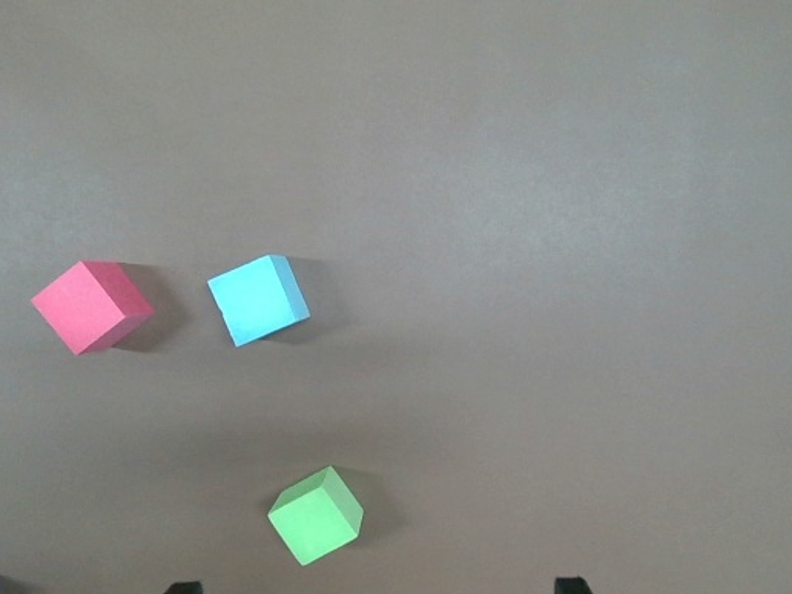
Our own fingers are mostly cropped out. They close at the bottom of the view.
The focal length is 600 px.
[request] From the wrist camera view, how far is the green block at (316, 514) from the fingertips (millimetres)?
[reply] 383 mm
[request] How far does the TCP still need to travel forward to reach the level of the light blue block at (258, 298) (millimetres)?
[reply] 350 mm
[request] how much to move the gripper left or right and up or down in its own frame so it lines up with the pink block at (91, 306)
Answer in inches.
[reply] 10.5 in left, 2.9 in up
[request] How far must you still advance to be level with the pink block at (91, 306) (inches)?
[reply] 13.9 in
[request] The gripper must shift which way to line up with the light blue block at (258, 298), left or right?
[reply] left
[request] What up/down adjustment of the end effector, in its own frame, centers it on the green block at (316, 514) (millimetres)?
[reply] 111 mm down
